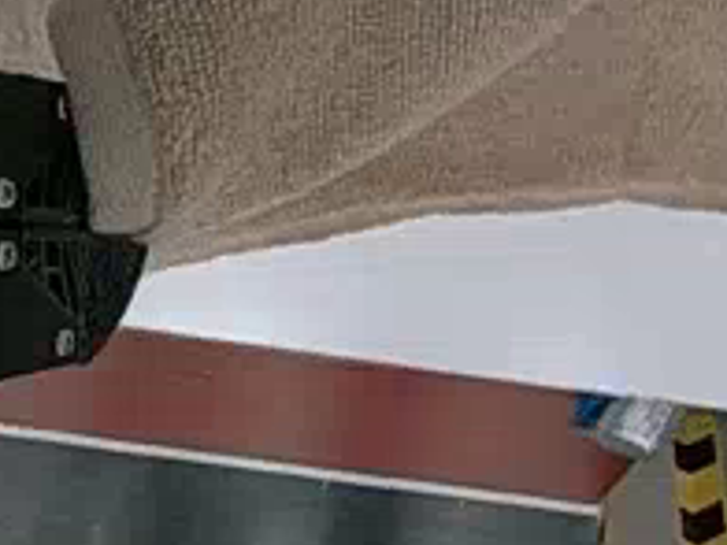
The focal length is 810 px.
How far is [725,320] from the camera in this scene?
0.406 m

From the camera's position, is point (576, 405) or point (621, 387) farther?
point (576, 405)

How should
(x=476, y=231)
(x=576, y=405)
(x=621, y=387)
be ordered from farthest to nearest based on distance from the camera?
(x=576, y=405)
(x=621, y=387)
(x=476, y=231)

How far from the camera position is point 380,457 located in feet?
9.527

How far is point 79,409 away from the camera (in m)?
2.859

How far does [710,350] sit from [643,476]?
2258 millimetres

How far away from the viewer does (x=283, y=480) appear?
3.250 m

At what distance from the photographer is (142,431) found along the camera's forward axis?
2.968m

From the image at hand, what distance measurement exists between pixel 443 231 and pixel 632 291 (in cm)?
10.3

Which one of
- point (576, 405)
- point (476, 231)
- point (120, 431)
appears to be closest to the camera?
point (476, 231)

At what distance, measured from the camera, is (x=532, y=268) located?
395 mm

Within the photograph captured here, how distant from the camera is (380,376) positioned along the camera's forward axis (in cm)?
236.5

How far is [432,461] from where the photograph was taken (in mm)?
2867

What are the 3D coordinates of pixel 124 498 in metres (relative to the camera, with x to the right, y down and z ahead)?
(-1.053, 0.998, 3.715)

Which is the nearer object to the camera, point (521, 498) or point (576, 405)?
point (576, 405)

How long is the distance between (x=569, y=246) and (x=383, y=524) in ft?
11.071

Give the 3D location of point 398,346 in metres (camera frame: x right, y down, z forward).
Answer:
(0.021, 0.042, 0.469)

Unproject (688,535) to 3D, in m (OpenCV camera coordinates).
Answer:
(0.858, 0.694, 2.113)

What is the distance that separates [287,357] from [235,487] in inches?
50.35

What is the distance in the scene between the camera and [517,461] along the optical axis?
2.765 meters

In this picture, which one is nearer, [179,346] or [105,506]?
[179,346]

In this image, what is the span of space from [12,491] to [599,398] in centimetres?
279.9

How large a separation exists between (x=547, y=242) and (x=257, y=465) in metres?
2.903
